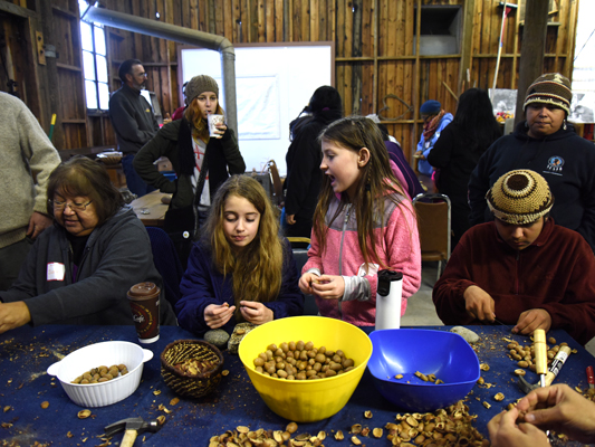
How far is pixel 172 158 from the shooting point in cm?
296

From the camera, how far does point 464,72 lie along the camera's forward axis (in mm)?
8154

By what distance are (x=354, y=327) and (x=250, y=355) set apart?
0.97 feet

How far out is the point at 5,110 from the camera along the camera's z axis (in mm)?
2159

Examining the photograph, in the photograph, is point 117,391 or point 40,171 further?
point 40,171

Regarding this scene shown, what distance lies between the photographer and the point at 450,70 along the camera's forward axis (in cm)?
827

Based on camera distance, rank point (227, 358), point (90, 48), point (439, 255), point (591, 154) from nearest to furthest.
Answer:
point (227, 358), point (591, 154), point (439, 255), point (90, 48)

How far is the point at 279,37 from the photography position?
8170 millimetres

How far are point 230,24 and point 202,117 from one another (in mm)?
6206

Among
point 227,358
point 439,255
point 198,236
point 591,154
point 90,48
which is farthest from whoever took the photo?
point 90,48

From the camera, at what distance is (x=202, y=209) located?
2899mm

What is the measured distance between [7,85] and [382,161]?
5737mm

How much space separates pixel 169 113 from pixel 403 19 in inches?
199

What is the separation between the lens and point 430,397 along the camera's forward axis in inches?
39.1

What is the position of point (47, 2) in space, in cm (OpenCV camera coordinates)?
(-358, -316, 603)

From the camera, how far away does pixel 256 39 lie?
8.20 meters

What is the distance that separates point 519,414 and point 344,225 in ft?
3.15

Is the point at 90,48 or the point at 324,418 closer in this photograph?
the point at 324,418

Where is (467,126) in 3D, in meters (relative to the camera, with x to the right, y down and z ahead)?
(1.42, -0.81, 3.46)

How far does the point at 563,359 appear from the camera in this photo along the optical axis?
122cm

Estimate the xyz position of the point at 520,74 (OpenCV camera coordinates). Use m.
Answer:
(2.08, -1.39, 3.84)

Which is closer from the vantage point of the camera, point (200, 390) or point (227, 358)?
point (200, 390)

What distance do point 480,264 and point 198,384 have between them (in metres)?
1.21
